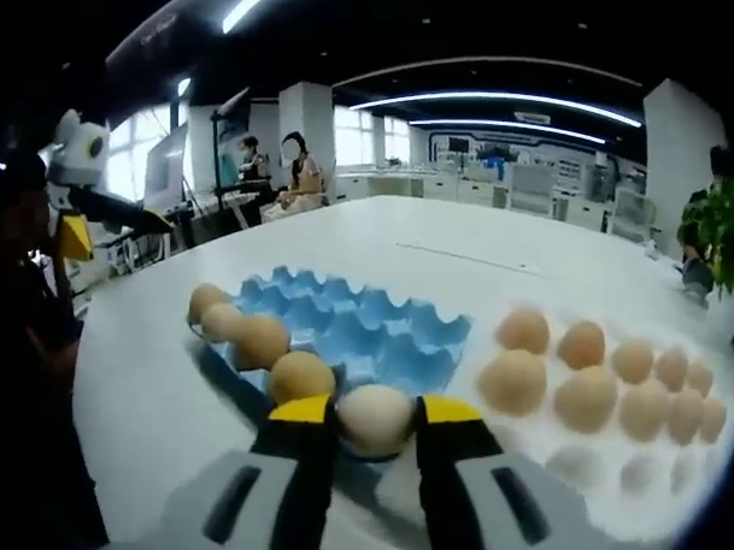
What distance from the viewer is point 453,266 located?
36.1cm

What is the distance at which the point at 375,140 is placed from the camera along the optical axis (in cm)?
577.6

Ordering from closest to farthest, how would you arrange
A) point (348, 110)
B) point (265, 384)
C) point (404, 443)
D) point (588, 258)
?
point (404, 443)
point (265, 384)
point (588, 258)
point (348, 110)

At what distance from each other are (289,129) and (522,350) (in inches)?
183.28

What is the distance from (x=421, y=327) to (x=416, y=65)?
422.4cm

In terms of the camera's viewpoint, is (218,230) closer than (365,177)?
Yes

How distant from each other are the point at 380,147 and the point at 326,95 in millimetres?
2467

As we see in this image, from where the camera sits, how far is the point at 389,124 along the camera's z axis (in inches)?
228.45

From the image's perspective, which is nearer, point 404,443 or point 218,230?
point 404,443

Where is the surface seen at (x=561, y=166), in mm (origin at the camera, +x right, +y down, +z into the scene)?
(5125, -2945, 4807)

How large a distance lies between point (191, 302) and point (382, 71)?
4406 millimetres

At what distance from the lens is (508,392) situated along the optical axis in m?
0.112

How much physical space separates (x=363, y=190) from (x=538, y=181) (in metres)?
2.089

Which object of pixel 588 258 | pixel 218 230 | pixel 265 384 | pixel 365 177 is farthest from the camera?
pixel 365 177

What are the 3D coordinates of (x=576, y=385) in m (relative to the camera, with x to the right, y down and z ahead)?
(0.120, 0.063, 0.097)

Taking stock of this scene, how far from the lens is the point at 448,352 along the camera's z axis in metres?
0.156

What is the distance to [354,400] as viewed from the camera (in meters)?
0.107

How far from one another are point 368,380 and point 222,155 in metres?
1.907

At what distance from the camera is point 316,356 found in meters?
0.135

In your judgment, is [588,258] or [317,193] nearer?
[588,258]

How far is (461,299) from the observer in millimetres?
276

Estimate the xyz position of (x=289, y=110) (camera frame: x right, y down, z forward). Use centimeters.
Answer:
(-136.3, -287.4, 357.8)

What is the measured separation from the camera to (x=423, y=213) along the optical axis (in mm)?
736
